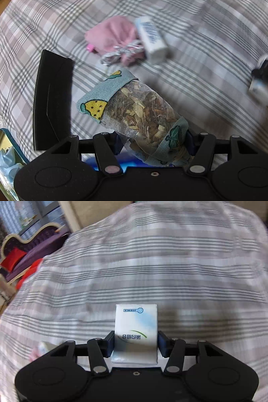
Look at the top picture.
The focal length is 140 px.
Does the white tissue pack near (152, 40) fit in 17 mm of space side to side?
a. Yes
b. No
b.
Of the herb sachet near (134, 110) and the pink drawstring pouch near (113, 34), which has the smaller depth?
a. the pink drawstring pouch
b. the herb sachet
b.
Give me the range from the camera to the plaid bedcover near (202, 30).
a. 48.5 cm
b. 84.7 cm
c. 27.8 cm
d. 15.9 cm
c.
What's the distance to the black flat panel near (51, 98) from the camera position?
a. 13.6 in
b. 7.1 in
b.
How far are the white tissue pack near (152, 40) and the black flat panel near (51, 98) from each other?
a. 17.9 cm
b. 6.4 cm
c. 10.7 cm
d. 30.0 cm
a.
